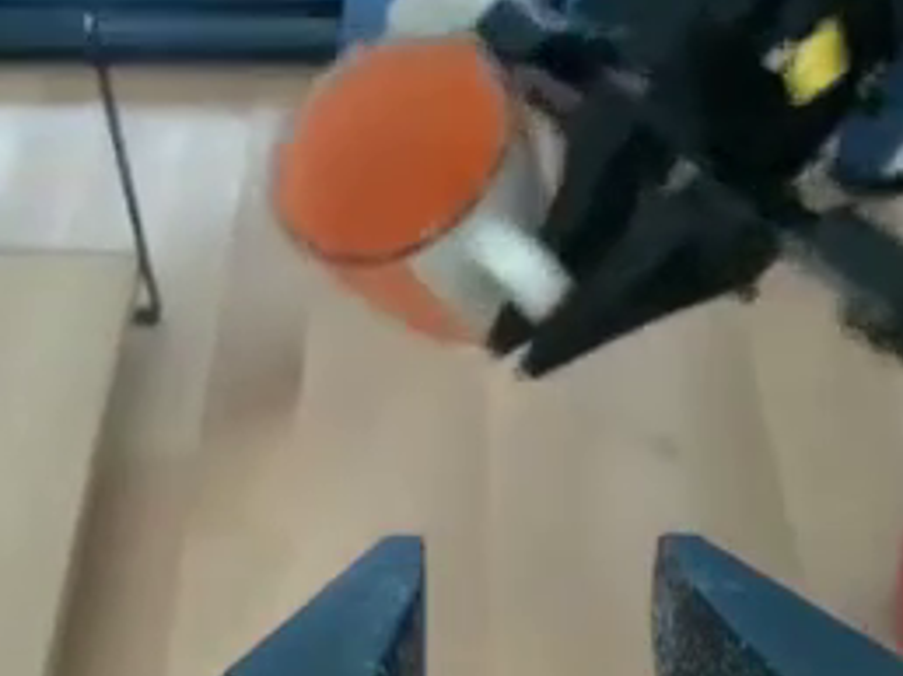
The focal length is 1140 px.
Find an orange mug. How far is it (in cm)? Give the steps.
Location: (407, 173)
Opposite edges: (367, 50), (453, 343)
Span in the image = sqrt((453 - 367)^2 + (343 - 50)^2) = 305 px
Real span: about 10.4 cm
Depth = focal length * real span / span in the image = 1140 * 10.4 / 305 = 38.9 cm
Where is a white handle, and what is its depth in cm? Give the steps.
Location: (509, 250)
Opposite edges: (475, 222), (557, 303)
Span in the image = sqrt((557 - 475)^2 + (303 - 222)^2) = 115 px
Real span: about 3.8 cm
Depth = focal length * real span / span in the image = 1140 * 3.8 / 115 = 37.7 cm
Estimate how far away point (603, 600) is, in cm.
50.5
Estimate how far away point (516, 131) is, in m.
0.36
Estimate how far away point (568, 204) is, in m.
0.36
